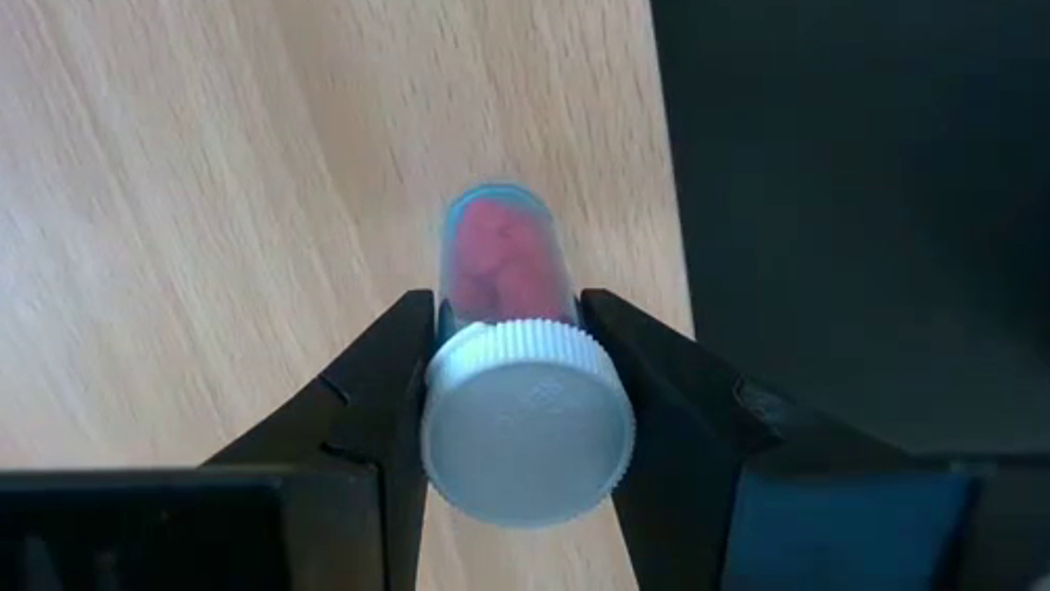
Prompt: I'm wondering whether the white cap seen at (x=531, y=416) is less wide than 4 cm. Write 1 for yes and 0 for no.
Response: 1

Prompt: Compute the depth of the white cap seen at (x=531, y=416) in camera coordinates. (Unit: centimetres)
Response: about 7.9 cm

